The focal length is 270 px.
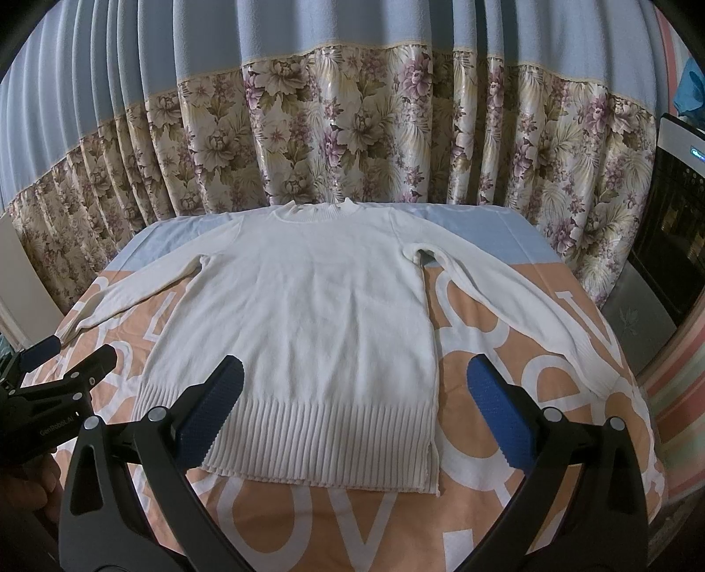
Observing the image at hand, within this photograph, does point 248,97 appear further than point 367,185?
No

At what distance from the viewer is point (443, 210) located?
559 millimetres

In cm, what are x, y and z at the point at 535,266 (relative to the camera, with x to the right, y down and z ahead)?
(32.1, -2.7, 40.0)

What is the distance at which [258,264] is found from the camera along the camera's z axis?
439mm

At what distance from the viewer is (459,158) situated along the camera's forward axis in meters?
0.641

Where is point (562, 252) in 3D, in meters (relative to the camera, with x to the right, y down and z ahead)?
(0.630, -0.089, 0.638)

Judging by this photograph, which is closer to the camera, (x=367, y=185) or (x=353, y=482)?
(x=353, y=482)

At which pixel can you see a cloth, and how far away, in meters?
[498, 352], 0.284 meters

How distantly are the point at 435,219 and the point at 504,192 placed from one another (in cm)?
37.0

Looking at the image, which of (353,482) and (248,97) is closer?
(353,482)

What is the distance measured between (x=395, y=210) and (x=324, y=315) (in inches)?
11.71

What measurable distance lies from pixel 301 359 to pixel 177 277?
12.01 inches

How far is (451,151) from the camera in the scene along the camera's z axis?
0.660 m

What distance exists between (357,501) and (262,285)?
318mm

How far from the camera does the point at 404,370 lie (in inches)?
10.79

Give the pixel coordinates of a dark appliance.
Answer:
(674, 220)

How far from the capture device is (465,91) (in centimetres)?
51.7

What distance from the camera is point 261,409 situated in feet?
0.800

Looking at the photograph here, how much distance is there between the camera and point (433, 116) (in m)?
0.626
